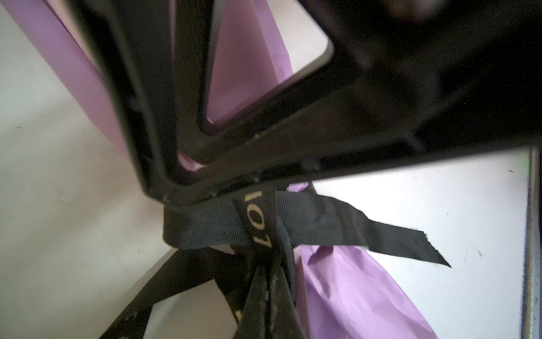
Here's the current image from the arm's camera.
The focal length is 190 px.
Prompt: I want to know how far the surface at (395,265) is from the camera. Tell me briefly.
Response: Maybe 16.3 centimeters.

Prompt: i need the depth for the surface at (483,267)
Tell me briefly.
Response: Estimated at 18.2 centimeters.

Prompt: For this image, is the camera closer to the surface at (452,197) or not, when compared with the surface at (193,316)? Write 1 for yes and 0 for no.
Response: 0

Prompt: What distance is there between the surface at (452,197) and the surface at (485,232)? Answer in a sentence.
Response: They're about 4.5 centimeters apart.

